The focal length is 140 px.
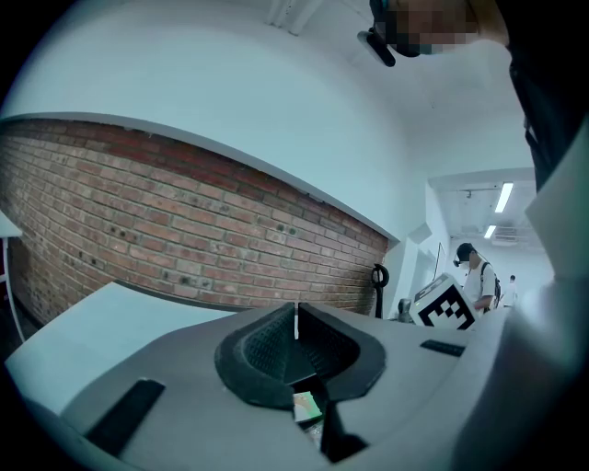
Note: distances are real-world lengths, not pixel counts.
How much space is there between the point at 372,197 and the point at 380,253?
598 millimetres

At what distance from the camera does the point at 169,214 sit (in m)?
0.46

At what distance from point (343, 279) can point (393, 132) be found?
158.2 centimetres

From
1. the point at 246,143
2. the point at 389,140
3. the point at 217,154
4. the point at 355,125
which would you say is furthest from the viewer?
the point at 389,140

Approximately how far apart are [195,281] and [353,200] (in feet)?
2.99

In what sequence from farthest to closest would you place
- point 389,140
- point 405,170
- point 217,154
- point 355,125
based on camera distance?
1. point 405,170
2. point 389,140
3. point 355,125
4. point 217,154

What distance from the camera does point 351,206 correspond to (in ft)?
2.47

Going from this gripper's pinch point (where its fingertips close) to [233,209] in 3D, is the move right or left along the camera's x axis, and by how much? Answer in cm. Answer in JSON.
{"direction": "left", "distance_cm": 28.6}

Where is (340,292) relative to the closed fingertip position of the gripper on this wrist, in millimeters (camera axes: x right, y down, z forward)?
(315, 368, 822)

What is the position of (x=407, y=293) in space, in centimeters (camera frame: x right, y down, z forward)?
(117.6, 62.5, 116.0)

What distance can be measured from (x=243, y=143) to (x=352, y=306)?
1.28m

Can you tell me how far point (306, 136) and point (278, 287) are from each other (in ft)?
2.56

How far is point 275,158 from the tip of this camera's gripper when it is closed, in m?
0.57

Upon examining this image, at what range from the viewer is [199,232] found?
20.64 inches

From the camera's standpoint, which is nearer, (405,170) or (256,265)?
(256,265)

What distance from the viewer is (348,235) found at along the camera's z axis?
94.2 cm

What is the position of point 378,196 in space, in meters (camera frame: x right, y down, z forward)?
(0.600, -0.275, 0.892)

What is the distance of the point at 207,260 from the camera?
0.54 metres

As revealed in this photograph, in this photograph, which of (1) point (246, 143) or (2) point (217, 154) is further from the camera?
(2) point (217, 154)

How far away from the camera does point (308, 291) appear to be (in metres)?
0.80

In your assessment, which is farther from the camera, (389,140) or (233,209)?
(389,140)

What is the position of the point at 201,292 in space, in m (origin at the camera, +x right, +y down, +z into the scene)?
(-0.422, 0.263, 0.528)

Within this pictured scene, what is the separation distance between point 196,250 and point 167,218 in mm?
187

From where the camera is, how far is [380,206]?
2.980 feet

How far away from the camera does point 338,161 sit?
695 millimetres

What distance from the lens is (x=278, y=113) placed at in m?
0.52

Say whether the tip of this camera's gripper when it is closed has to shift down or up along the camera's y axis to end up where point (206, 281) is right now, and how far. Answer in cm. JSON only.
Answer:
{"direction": "down", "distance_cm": 15.4}
